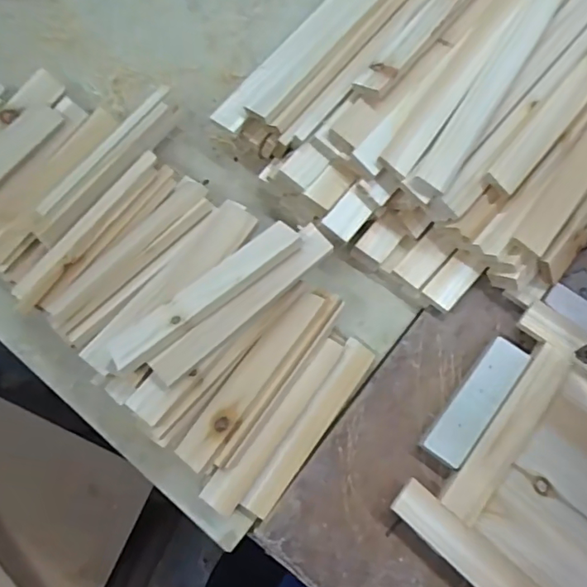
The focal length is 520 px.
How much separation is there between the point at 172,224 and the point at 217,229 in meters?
0.04

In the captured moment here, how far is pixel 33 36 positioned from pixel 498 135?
1.475 ft

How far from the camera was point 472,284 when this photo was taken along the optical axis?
447mm

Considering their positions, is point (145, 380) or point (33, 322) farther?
point (33, 322)

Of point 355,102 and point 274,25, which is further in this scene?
point 274,25

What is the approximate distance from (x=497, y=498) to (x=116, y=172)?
1.300 feet

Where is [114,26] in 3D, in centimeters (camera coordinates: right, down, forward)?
(-18.4, -27.4, 53.0)

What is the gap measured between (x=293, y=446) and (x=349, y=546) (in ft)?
0.27

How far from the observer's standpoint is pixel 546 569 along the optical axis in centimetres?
37.4

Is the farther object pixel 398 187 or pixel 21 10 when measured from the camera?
pixel 21 10

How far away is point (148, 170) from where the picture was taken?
43.9 cm

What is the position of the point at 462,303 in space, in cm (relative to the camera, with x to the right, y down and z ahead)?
(14.6, 0.9, 44.9)

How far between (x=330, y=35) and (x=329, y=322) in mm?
273

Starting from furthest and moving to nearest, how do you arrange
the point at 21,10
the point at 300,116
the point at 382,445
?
the point at 21,10
the point at 300,116
the point at 382,445

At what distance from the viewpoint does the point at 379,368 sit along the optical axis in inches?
17.02

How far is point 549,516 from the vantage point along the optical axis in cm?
38.7

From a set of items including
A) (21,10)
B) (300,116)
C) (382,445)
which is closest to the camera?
(382,445)

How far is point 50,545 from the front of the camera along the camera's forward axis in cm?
66.6

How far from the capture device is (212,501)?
38.2cm

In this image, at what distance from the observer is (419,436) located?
1.346 feet

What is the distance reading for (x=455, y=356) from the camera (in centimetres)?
43.4

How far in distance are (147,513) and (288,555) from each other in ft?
1.29

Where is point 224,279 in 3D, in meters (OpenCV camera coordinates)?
(-0.050, -0.010, 0.373)
